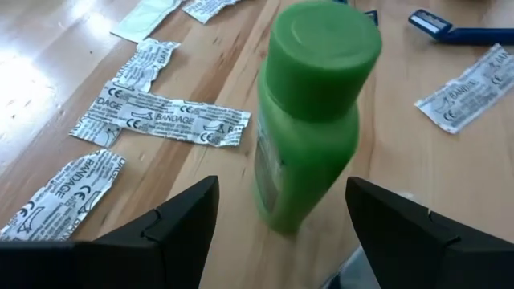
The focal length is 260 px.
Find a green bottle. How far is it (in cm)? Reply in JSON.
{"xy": [325, 43], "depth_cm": 5.3}
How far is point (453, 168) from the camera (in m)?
0.15
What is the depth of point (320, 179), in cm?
7.2
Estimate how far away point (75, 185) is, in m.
0.13
